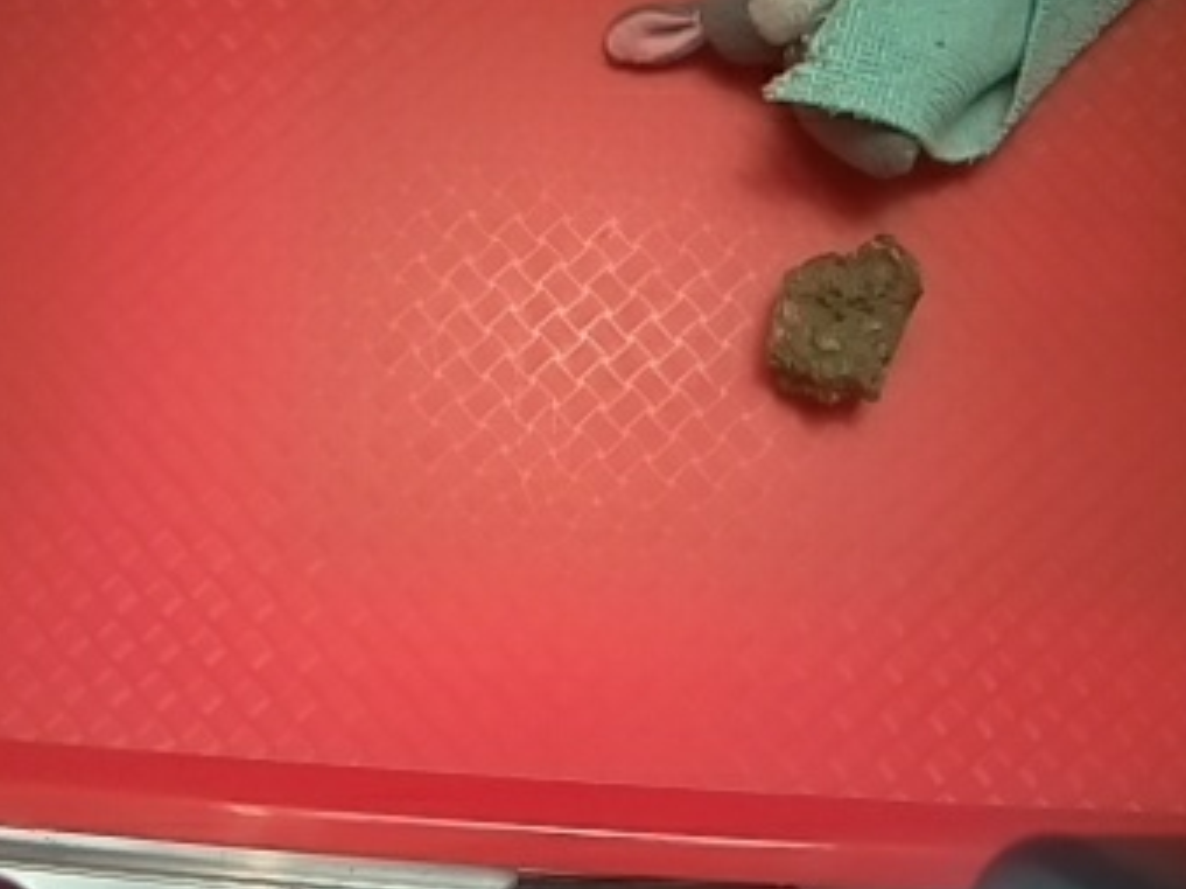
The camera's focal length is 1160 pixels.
To slip past the rock without contact, should the gripper travel along the right or left part of the frame?
=> left
If the frame stays fixed, which way must the picture move to put the rock in the centre, right or left?
=> left
